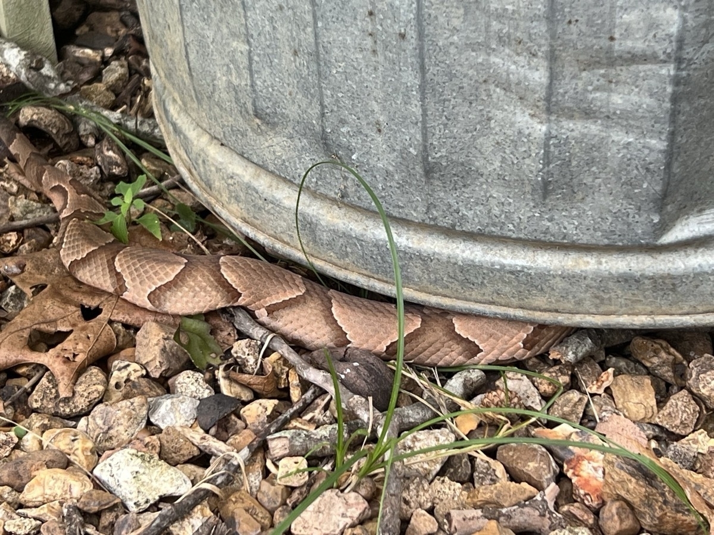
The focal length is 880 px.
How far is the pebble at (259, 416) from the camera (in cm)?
49.3
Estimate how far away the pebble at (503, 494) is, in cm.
43.9
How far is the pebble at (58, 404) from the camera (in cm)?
49.8
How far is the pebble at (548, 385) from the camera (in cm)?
51.7
